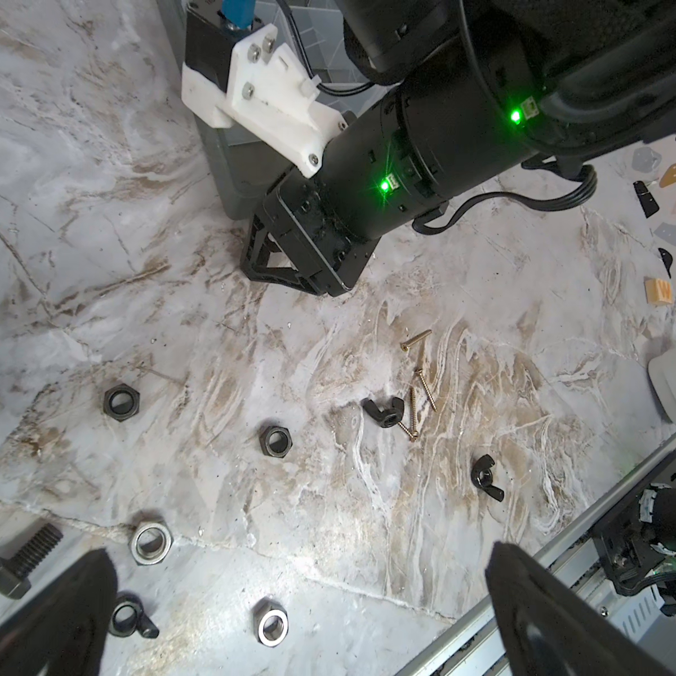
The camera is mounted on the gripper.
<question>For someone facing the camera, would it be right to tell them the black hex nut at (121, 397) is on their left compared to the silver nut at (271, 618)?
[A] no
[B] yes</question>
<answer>A</answer>
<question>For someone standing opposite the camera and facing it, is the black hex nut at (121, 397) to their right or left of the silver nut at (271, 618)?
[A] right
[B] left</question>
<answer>A</answer>
